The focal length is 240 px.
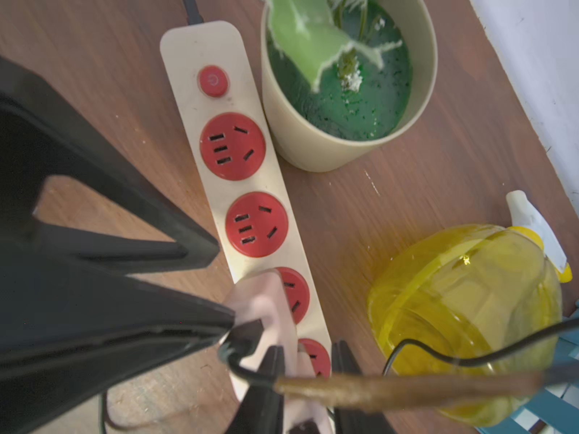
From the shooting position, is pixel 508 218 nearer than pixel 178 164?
No

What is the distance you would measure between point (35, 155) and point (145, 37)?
0.141 m

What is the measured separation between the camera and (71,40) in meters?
0.165

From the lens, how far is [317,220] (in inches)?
7.53

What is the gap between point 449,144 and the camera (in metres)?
0.213

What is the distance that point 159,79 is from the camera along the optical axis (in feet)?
0.564

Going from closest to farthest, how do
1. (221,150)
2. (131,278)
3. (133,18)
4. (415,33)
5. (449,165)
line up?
1. (131,278)
2. (415,33)
3. (221,150)
4. (133,18)
5. (449,165)

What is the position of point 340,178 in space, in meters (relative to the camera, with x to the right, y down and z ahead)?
(0.042, -0.029, 0.195)

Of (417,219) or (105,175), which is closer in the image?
(105,175)

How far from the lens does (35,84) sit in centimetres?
6.9

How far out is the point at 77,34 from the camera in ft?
0.543

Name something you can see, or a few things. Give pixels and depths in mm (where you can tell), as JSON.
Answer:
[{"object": "translucent yellow spray bottle", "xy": [468, 300]}, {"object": "power strip", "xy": [246, 186], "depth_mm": 151}]

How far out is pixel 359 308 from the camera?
19.4 cm

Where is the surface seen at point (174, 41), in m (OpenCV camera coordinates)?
(-0.068, -0.097, 0.146)

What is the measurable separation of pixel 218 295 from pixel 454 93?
0.256m

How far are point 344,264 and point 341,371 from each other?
0.400 ft

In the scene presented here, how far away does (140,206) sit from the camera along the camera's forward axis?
0.090 m

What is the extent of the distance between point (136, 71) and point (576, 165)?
0.383 m
